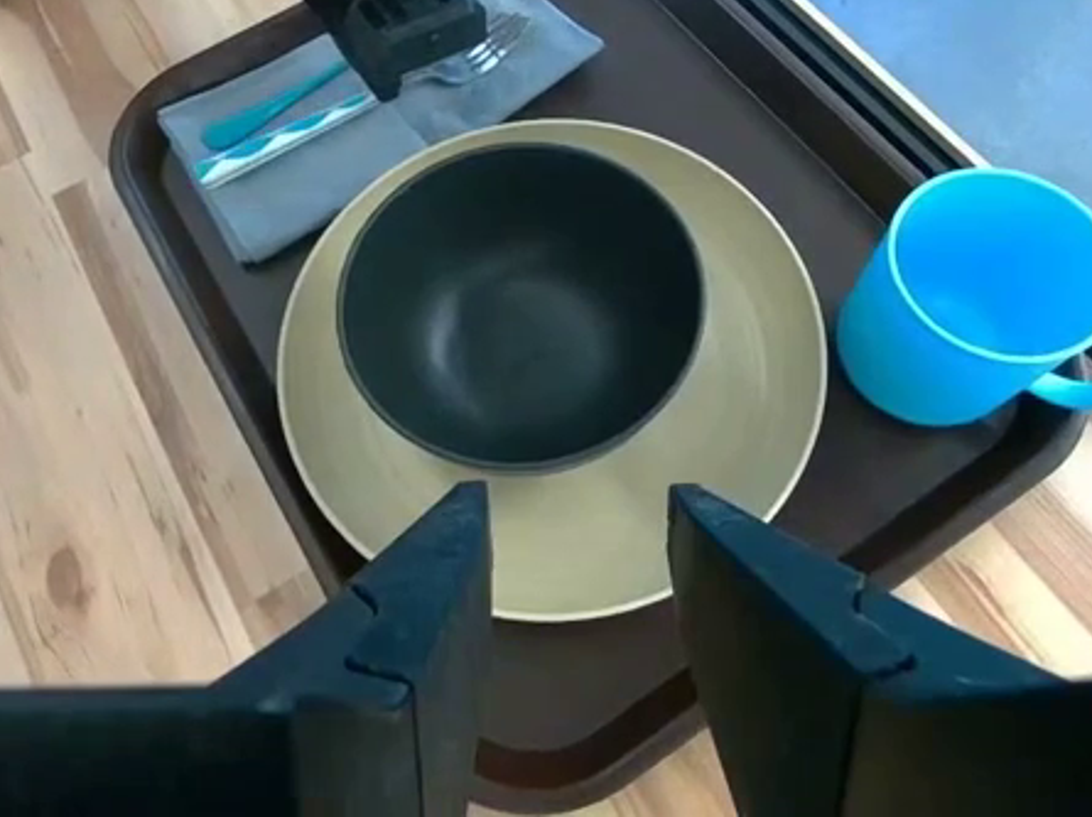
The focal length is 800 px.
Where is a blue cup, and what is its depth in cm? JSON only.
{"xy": [982, 300], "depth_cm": 36.6}
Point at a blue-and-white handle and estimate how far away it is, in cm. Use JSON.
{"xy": [219, 168], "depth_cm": 44.3}
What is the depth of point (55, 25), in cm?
52.9
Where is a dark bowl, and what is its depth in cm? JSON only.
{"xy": [519, 298], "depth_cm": 38.4}
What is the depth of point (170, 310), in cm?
43.2
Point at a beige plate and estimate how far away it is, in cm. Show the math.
Location: (727, 437)
Opposite edges: (312, 255), (797, 475)
Span in the image = sqrt((797 - 312)^2 + (475 - 255)^2) = 533 px
True span ≈ 25.0 cm
Distance = focal length * true span / span in the image = 800 * 25.0 / 533 = 37.5 cm
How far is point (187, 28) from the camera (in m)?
0.517
